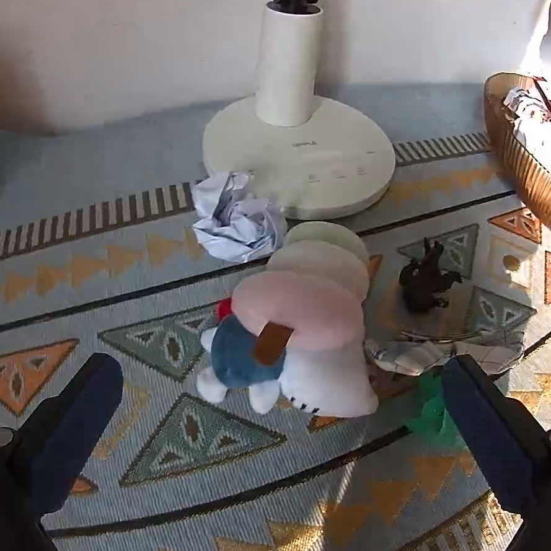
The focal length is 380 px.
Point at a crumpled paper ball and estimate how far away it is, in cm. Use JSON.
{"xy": [237, 217], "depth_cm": 21.6}
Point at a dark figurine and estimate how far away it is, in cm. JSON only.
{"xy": [426, 276], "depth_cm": 22.1}
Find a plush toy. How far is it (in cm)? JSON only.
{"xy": [302, 323], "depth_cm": 14.1}
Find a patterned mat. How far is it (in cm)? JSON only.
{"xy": [221, 509], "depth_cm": 14.7}
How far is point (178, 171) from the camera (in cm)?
28.6
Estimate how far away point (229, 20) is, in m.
0.291
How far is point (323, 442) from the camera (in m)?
0.172
